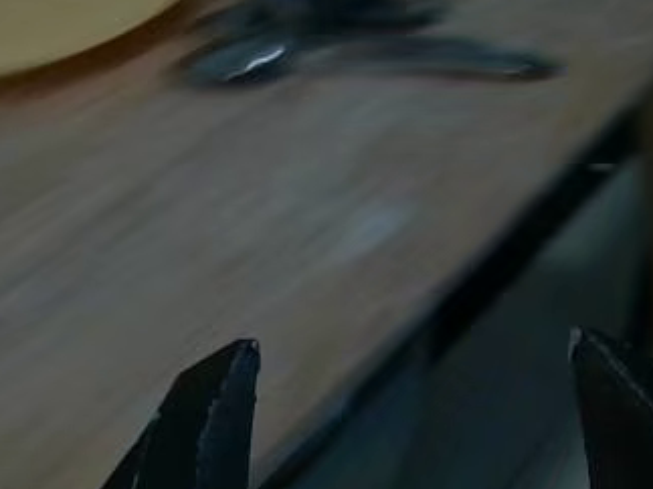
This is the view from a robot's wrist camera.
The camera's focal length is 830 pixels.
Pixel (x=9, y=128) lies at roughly 33.0 centimeters from the camera.
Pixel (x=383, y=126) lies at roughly 30.4 centimeters from the camera.
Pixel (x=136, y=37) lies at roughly 37.8 centimeters from the camera.
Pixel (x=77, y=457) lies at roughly 20.5 centimeters from the camera.
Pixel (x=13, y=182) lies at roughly 30.1 centimeters from the camera.
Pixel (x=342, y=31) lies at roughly 37.1 centimeters from the camera.
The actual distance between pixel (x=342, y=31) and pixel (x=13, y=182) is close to 15.7 centimeters.
